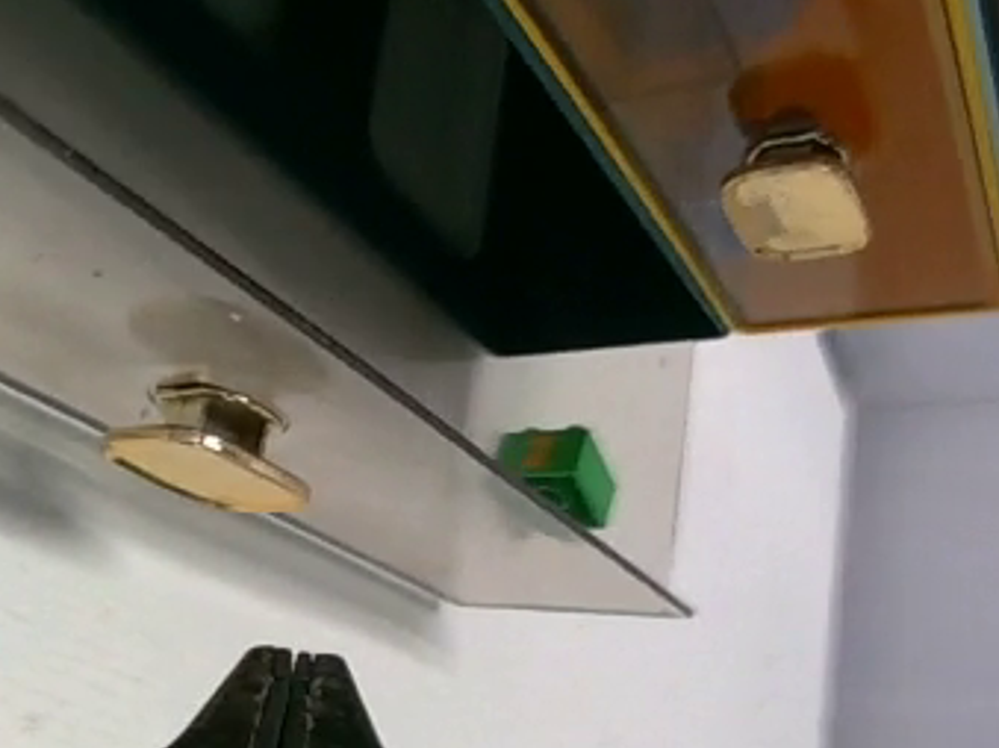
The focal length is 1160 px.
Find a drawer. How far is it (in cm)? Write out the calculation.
Location: (758, 36)
Opposite edges: (607, 147), (977, 58)
Size in the image = √((977 - 607)² + (147 - 58)²) = 381 px
Physical size ≈ 7.3 cm
Distance = focal length × physical size / size in the image = 1160 × 7.3 / 381 = 22.2 cm
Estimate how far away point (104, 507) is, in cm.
24.8
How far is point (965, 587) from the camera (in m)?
0.862
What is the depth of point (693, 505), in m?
0.570
